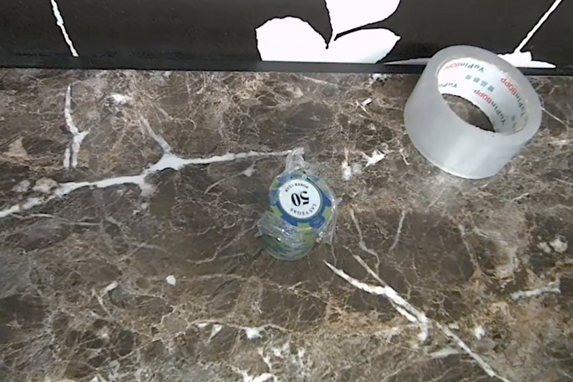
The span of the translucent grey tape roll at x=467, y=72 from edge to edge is 9.4 cm.
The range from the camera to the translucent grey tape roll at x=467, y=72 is 40.2 cm.
